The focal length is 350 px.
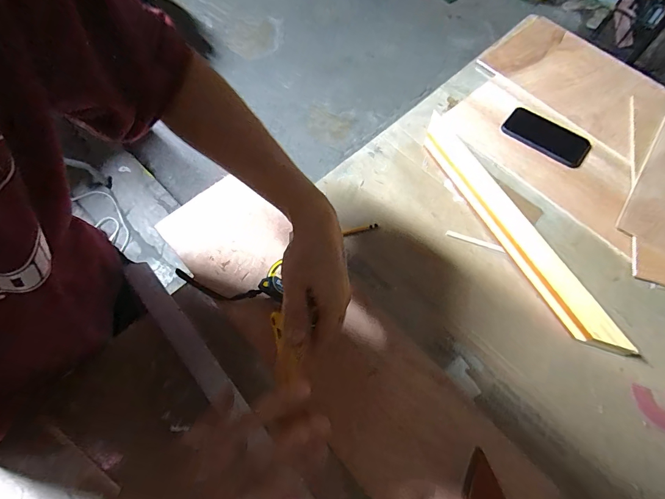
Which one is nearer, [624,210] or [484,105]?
[624,210]

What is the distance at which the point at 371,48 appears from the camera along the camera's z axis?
1.815 meters

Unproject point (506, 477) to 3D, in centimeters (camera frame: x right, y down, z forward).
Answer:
(21.5, 28.3, 43.8)

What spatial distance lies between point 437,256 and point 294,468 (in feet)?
1.337

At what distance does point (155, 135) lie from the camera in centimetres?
159.7

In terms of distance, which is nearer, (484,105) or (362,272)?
(362,272)

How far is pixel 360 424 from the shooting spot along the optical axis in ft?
1.526

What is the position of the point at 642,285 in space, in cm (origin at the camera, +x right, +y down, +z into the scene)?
(49.1, 5.6, 56.0)

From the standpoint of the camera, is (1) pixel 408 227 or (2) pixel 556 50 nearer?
(1) pixel 408 227

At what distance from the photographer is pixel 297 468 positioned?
27.1 cm

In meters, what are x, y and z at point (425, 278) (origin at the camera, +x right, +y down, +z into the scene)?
(0.149, 0.046, 0.567)

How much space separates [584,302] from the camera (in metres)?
0.516

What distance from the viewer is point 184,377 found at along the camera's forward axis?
49.8cm

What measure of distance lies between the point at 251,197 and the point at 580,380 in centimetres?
58.1

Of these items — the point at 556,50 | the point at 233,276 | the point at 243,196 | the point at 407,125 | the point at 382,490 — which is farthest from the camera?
the point at 556,50

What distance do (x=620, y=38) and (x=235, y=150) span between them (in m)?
2.644

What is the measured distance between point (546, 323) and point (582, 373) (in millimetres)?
79

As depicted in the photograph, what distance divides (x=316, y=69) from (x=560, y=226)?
1.623m

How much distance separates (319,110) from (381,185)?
1205 millimetres

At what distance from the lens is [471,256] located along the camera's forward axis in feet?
1.914

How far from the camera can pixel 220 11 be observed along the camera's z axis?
2.185m

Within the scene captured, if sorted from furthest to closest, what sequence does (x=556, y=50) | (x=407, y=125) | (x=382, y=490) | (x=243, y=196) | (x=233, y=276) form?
(x=556, y=50) > (x=407, y=125) > (x=243, y=196) > (x=233, y=276) > (x=382, y=490)

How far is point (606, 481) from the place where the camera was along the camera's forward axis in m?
0.451
